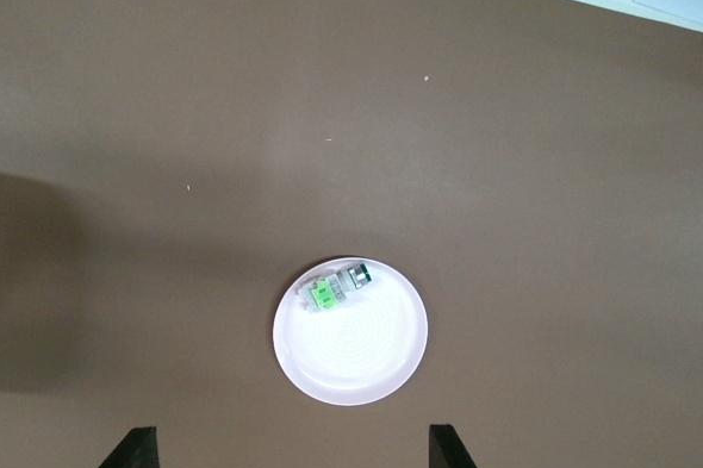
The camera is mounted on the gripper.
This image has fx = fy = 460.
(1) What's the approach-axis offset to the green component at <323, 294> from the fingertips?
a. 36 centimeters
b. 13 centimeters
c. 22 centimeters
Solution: a
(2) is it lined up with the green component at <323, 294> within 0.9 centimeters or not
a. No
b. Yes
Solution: a
